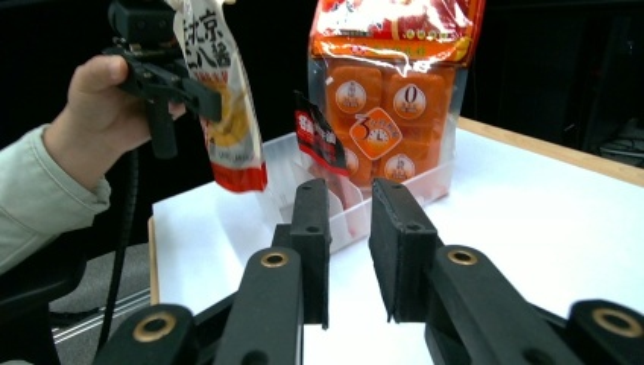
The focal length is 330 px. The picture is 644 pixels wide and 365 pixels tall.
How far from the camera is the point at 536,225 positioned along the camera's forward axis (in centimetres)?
33.8

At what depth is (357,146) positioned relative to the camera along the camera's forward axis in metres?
0.399

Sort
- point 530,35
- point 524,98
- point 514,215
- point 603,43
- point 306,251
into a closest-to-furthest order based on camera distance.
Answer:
point 306,251, point 514,215, point 603,43, point 530,35, point 524,98

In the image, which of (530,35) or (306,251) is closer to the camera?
(306,251)

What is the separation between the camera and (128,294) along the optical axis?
131.1 cm

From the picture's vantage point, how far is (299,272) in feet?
0.217

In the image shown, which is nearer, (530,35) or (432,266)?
(432,266)

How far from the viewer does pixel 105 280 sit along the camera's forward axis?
4.546 ft

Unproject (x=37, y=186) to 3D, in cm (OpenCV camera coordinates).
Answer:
(-28.5, 0.4, 32.9)

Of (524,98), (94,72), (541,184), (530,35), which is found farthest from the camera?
(524,98)

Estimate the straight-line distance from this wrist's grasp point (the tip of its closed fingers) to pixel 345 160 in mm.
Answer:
209

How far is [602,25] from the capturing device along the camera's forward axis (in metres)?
1.208

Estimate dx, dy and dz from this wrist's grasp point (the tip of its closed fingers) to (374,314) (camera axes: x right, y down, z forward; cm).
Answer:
(3.6, 10.6, 16.9)

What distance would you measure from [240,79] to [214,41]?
30mm

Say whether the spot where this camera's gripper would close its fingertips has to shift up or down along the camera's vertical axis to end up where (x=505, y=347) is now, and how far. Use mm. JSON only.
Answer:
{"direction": "down", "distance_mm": 18}

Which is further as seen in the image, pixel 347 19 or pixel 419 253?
pixel 347 19

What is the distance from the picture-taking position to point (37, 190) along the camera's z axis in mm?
330

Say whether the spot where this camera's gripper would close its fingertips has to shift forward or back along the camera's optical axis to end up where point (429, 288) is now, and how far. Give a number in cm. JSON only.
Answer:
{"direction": "back", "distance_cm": 3.5}

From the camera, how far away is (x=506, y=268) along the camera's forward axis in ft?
0.981

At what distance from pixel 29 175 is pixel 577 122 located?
178.3 cm

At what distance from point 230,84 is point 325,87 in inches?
7.18

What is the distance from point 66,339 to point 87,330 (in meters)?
0.070

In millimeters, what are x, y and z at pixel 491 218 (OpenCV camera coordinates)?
(185, 39, 358)

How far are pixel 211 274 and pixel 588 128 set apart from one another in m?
1.656

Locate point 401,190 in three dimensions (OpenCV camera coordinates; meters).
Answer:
(0.024, 0.003, 0.099)

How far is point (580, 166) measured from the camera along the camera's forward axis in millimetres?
427

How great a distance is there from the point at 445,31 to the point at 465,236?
21.7 centimetres
